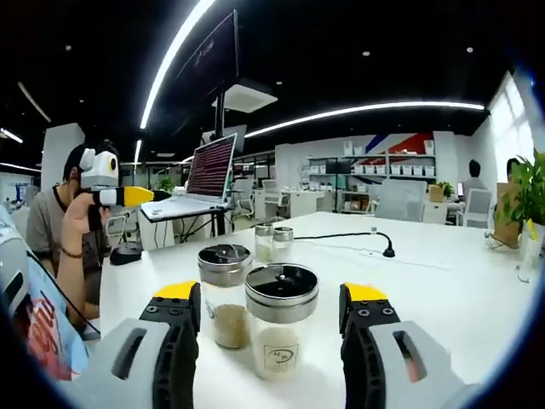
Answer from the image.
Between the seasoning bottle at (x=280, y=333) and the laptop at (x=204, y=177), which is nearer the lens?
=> seasoning bottle
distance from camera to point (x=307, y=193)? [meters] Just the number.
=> 3.452
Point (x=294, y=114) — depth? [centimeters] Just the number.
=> 393.5
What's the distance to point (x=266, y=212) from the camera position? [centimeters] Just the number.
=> 400.7
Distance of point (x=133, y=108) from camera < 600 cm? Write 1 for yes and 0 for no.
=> 1
